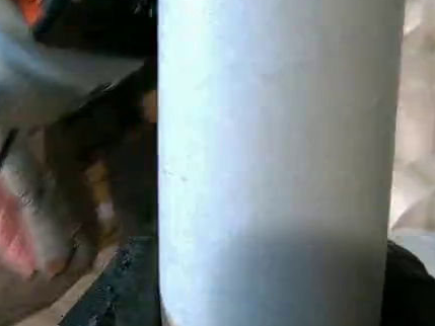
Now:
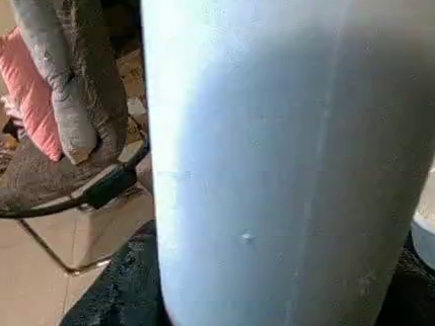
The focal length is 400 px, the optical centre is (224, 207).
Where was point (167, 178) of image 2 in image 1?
moved
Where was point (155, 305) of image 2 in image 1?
on the gripper
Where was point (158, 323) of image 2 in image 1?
on the gripper
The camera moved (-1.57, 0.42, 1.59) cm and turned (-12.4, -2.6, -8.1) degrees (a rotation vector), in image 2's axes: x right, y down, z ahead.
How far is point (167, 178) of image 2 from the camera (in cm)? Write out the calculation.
Match in image 1: it moved, so can't triangulate
Depth ≈ 6.5 cm
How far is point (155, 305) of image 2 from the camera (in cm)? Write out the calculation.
Match in image 1: it moves with the camera, so can't triangulate
Depth ≈ 7.5 cm
